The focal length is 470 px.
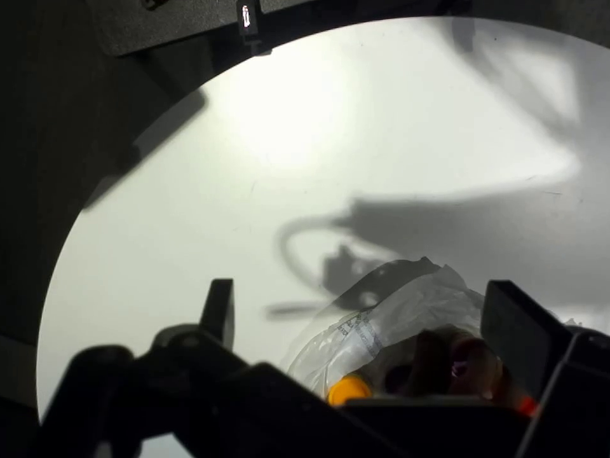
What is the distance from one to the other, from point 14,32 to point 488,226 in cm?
139.3

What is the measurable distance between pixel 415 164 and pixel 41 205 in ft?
4.130

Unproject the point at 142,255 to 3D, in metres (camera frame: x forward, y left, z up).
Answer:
(0.591, 0.212, -0.034)

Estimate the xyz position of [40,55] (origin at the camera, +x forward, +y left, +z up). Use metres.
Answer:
(1.297, 0.760, 0.499)

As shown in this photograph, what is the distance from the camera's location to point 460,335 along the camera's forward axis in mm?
555

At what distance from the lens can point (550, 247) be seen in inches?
21.86

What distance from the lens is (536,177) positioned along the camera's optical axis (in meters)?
0.542

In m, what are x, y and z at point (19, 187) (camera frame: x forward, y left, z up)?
(1.381, 0.880, 0.129)

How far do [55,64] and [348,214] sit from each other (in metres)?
1.159

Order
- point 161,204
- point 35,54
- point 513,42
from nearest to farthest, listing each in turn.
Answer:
1. point 513,42
2. point 161,204
3. point 35,54

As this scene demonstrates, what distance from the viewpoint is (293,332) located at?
59.6 centimetres

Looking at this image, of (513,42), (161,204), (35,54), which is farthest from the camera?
(35,54)

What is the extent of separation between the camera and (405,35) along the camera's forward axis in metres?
0.523

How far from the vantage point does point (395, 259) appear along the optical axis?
1.869 ft

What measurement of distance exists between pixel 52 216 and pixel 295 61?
1161 millimetres

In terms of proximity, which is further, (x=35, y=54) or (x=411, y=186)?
(x=35, y=54)

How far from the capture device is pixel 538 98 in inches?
20.76

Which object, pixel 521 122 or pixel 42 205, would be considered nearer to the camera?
pixel 521 122

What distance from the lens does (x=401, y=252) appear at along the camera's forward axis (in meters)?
0.568

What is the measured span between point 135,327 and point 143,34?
0.366 metres

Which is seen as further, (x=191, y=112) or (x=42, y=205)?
(x=42, y=205)

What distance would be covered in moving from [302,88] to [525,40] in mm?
242

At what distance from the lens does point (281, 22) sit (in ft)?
1.759
